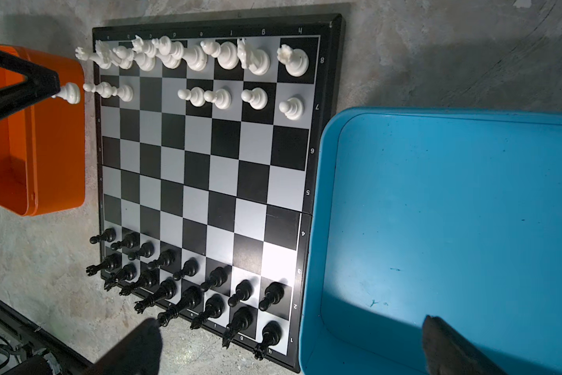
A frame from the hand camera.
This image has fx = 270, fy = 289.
the black-and-grey checkered board located at (207, 175) horizontal offset from tool tip: 76 mm to the left.
the blue tray located at (482, 218) side relative to gripper (left/right): Right.
the black chessmen located at (272, 331) distance from fingertips: 165 mm.
tool tip to the orange tray located at (29, 162): 368 mm.
